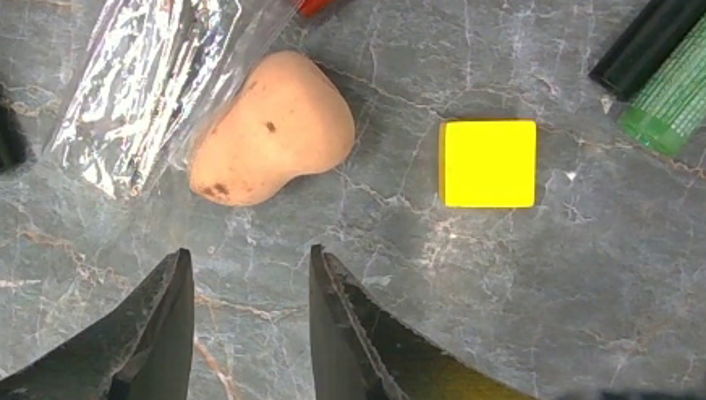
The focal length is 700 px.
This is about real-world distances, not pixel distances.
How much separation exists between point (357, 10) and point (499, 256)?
0.09 metres

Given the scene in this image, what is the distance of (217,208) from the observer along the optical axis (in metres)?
0.24

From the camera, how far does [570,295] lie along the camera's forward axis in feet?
0.78

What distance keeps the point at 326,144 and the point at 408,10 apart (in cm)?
5.9

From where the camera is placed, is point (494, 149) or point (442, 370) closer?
point (442, 370)

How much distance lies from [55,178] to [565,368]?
18.6 cm

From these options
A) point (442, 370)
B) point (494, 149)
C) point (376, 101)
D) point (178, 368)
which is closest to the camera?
point (442, 370)

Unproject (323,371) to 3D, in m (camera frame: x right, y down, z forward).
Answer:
(-0.006, 0.031, 0.126)

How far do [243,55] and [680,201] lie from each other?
0.14 m

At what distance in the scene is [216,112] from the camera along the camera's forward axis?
0.21 metres

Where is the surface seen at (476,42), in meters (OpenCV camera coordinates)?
(0.038, -0.050, 0.230)

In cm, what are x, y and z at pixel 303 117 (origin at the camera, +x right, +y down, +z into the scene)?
(-1.4, -2.3, 19.7)

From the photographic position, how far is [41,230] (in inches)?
9.52

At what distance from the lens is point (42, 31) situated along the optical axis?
9.22 inches

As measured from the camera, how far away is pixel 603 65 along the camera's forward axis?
0.723ft

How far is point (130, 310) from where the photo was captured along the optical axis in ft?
0.34

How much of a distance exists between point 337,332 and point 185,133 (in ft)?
0.45

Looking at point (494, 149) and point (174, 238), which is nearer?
point (494, 149)

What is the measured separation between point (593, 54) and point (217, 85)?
0.385 ft

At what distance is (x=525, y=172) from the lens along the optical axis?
0.21 metres

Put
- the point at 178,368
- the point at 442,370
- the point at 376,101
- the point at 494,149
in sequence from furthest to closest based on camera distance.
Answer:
the point at 376,101 → the point at 494,149 → the point at 178,368 → the point at 442,370

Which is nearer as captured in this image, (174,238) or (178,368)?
(178,368)

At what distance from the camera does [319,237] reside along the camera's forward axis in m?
0.24
